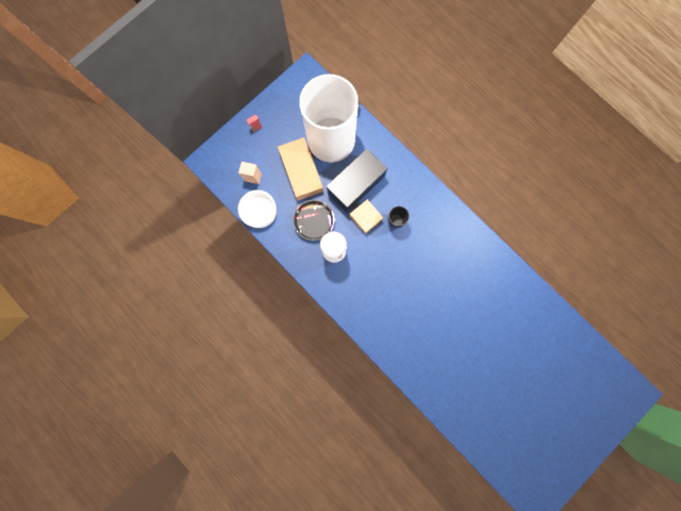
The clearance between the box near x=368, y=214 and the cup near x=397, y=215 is 0.5 in.
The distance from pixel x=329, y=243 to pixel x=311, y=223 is 6.0 in.
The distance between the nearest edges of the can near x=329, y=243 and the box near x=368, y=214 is 2.6 in.
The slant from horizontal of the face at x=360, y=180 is 0 deg.
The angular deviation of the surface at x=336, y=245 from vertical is 90 deg.
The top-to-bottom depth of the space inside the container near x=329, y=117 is 8.0 in.
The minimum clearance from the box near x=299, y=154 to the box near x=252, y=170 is 2.8 in.
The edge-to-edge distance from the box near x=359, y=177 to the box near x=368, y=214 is 0.5 in.
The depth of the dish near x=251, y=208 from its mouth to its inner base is 1.1 in.
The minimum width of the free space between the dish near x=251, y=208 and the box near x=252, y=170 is 1.1 in.
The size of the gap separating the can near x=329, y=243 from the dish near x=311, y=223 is 0.5 in.
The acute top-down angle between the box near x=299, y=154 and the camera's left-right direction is 70 deg.
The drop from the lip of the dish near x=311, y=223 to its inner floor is 0.7 in.
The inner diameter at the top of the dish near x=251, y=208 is 3.7 in.
